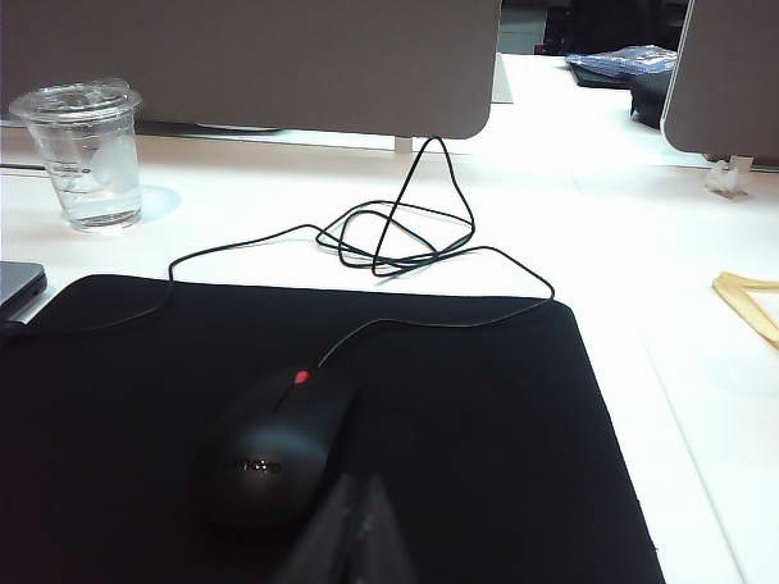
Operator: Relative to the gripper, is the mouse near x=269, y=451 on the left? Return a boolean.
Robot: true
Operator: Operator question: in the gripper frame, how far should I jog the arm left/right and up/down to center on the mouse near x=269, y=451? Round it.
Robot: Go 6 cm to the left and 12 cm down.
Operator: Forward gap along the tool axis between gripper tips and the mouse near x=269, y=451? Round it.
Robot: Still 11 cm.
